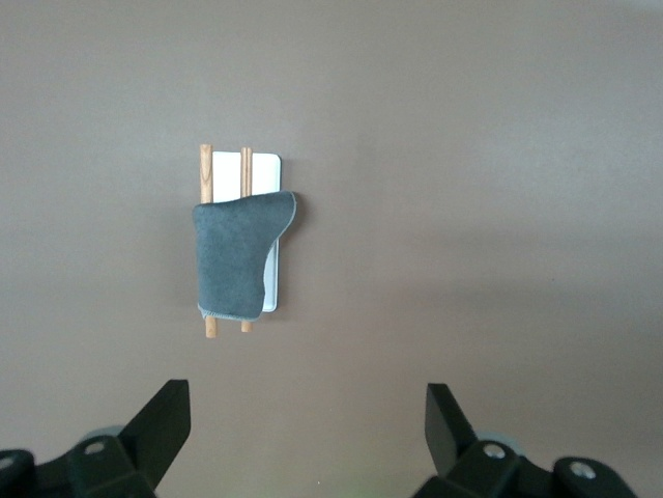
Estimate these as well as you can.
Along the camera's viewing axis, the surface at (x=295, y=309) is 63.2 centimeters out.
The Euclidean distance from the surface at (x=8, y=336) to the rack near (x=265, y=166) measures 50.9 centimeters.
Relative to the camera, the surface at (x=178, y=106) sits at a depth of 58.9 centimeters.
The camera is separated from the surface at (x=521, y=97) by 57.3 centimeters.
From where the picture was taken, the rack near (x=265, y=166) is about 59.4 centimeters away.
